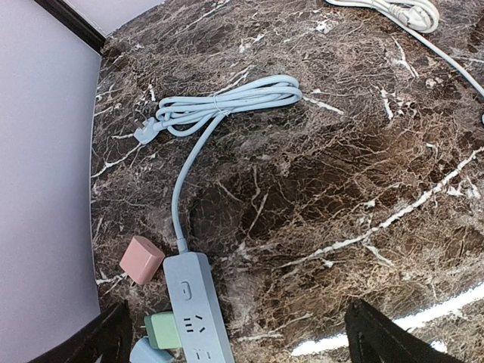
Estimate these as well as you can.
Query: Sharing only one half of the picture, right or left, which half would mostly show the pink plug near (144,257)?
Result: left
Query: If objects in the photo were listed from top to bottom, which of the pink plug near (144,257) or the light blue plug near (144,353) would come earlier?
Result: the pink plug
